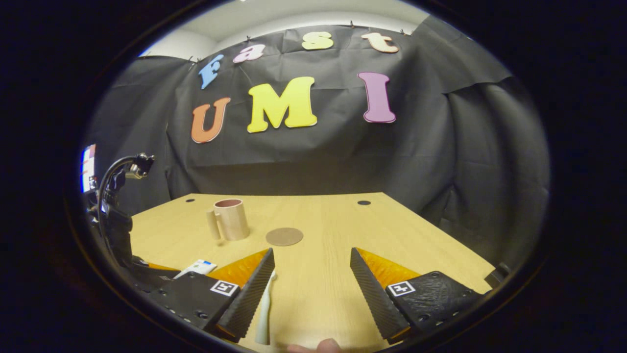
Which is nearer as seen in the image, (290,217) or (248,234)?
(248,234)

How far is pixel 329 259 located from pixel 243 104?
2.868 feet

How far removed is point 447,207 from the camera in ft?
2.075

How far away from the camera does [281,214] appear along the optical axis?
0.501 m

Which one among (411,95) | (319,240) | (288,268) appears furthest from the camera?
(411,95)

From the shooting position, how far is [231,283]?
68 millimetres

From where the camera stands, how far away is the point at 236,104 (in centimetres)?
69.7

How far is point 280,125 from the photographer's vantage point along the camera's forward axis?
680mm

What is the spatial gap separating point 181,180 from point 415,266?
4.209 ft

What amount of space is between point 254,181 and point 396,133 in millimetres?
724

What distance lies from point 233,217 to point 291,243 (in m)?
0.148

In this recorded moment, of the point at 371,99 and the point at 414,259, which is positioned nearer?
the point at 414,259

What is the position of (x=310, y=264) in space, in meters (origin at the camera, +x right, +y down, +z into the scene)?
(-0.008, 0.171, 0.251)

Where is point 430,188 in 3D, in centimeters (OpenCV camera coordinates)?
(58.1, 3.8, 63.7)

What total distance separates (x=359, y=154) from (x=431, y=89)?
626 millimetres

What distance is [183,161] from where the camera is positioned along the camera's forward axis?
30.90 inches

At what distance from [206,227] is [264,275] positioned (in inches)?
15.79

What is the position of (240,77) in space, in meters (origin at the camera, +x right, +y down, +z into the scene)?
(-0.458, -0.717, 0.676)

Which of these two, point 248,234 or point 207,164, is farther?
point 207,164

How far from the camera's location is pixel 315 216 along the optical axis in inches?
19.00

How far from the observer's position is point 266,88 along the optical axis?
66.5 cm

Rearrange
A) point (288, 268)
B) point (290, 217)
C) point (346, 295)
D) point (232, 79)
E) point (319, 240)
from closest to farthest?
1. point (346, 295)
2. point (288, 268)
3. point (319, 240)
4. point (290, 217)
5. point (232, 79)

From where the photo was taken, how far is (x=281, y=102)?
2.174 ft
